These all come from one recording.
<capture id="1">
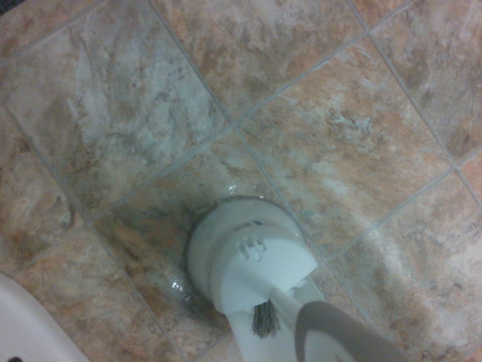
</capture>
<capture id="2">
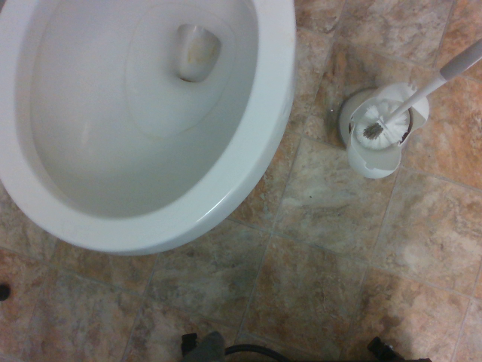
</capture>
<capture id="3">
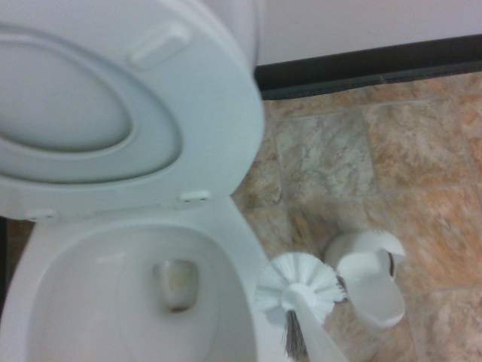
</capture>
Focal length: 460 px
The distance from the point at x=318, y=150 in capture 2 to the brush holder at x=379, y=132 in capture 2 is 5.7 inches.
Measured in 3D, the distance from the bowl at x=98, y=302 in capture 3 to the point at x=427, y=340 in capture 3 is 23.5 inches.
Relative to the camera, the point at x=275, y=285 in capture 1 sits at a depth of 13.7 inches.
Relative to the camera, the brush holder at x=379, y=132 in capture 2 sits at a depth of 30.1 inches.
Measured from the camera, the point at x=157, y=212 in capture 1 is 20.5 inches away.
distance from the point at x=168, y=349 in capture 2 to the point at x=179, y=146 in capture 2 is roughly 17.3 inches
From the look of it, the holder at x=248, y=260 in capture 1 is 14.2 inches from the camera.
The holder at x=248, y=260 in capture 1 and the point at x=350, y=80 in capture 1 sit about 11.2 inches from each other.
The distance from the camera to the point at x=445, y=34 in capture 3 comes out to 35.5 inches.
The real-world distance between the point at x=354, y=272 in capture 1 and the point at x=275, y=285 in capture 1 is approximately 8.9 inches.
